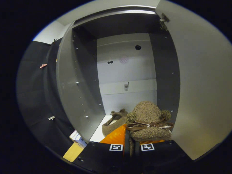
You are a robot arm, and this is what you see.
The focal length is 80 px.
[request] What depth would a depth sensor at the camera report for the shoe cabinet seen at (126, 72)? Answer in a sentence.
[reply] The camera depth at the shoe cabinet seen at (126, 72) is 43.8 cm.
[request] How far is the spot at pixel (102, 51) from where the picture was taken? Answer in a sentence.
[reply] The camera is separated from the spot at pixel (102, 51) by 43.3 cm.
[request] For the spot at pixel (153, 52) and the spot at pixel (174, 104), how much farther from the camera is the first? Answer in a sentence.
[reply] From the viewpoint, the spot at pixel (153, 52) is farther than the spot at pixel (174, 104) by approximately 16.1 cm.
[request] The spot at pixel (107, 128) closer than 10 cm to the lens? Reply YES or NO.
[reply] NO.
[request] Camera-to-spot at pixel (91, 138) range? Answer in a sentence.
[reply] Along the camera's viewing axis, the spot at pixel (91, 138) is 27.7 cm out.
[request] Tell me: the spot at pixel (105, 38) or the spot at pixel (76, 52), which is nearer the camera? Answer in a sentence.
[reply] Of the spot at pixel (76, 52) and the spot at pixel (105, 38), the one nearer the lens is the spot at pixel (76, 52).
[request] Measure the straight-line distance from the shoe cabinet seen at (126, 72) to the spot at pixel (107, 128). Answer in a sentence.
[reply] In the real scene, the shoe cabinet seen at (126, 72) and the spot at pixel (107, 128) are separated by 33.8 cm, point to point.
